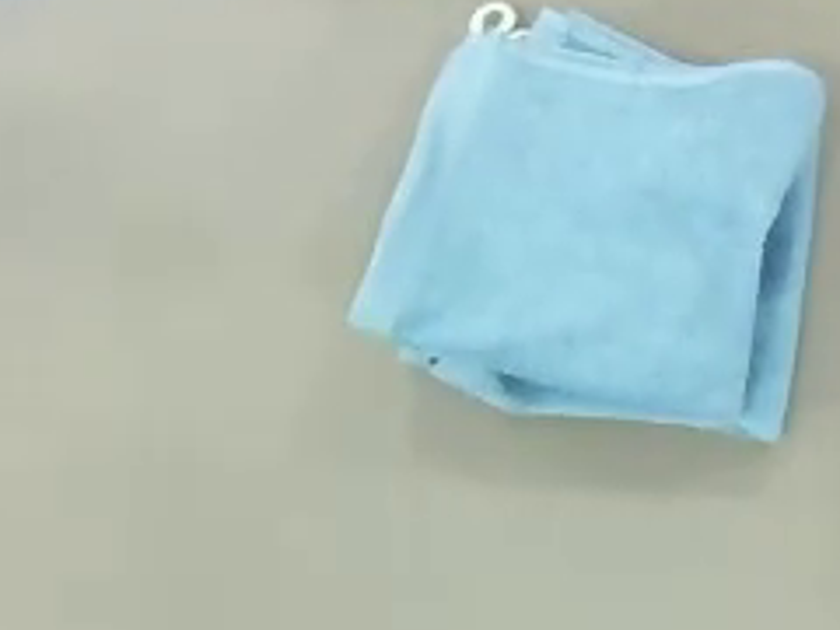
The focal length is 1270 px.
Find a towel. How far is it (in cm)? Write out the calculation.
Location: (600, 215)
Edges: (396, 191), (808, 250)
Apparent size = √((808 − 396)² + (250 − 191)²) = 416 px
Real size ≈ 19.2 cm
Depth = focal length × real size ÷ apparent size = 1270 × 19.2 ÷ 416 = 58.6 cm
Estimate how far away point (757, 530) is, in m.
0.574
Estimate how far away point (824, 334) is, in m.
0.581
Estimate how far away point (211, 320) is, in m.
0.625
